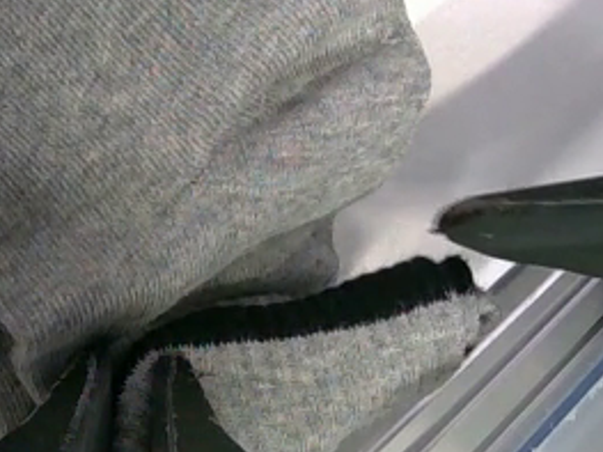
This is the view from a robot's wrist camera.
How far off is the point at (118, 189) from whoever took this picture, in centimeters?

13.4 centimeters

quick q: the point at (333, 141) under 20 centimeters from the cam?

yes

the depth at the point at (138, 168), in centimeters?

13.5 centimeters

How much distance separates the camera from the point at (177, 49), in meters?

0.137 meters

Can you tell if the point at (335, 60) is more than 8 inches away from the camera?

no

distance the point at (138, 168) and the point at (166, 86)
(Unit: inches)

0.5 inches

